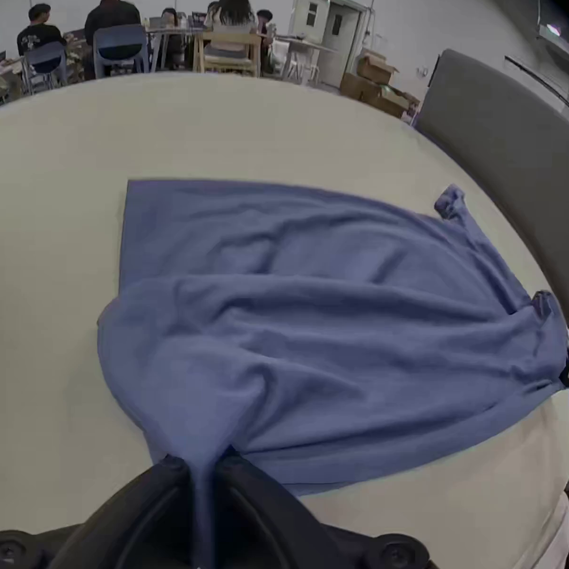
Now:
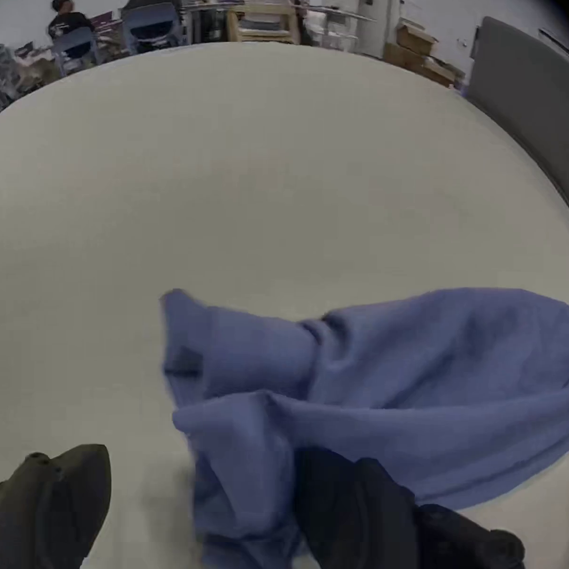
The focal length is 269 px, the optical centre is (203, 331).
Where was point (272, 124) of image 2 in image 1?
[208, 163]
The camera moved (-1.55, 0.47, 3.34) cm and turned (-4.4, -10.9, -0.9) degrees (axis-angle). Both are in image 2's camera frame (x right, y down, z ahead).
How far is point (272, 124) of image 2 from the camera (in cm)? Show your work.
Match in image 1: (208, 163)
Lens distortion: too large to triangulate
Depth ≈ 26.3 cm
